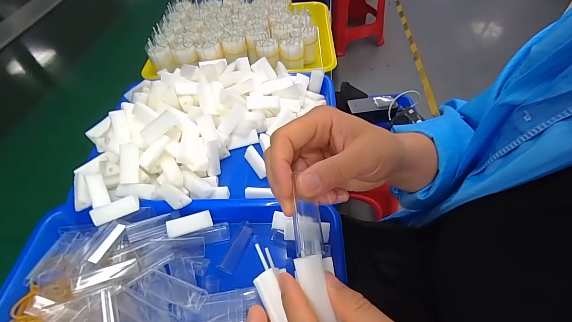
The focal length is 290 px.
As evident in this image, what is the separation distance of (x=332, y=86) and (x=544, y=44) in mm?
285

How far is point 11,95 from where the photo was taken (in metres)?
0.978

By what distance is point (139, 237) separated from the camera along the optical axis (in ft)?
0.990

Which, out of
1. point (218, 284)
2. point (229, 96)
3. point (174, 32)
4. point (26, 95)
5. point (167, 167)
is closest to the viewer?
point (218, 284)

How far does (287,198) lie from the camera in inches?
7.92

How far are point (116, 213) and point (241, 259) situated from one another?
14.2cm

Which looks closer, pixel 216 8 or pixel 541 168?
pixel 541 168

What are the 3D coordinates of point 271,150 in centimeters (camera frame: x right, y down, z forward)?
(-1.0, -0.7, 20.5)

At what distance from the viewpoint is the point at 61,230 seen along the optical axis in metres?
0.329

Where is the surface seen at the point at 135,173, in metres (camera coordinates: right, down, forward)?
(-0.182, 0.015, 0.354)

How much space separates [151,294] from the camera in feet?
0.859

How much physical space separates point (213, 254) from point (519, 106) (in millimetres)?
301

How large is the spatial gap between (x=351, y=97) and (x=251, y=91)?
476mm

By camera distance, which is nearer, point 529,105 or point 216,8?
point 529,105

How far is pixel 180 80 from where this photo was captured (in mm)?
423

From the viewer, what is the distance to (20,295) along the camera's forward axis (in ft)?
0.954

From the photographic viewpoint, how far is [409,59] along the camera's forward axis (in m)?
1.909

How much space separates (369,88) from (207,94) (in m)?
1.608

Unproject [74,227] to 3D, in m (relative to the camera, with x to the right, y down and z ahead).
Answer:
(-0.243, 0.076, 0.339)

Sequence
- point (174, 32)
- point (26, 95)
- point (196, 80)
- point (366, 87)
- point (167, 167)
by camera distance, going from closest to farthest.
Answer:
point (167, 167) → point (196, 80) → point (174, 32) → point (26, 95) → point (366, 87)

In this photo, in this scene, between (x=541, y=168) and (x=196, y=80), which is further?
(x=196, y=80)

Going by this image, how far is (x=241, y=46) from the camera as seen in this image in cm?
49.6

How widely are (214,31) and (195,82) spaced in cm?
14.0
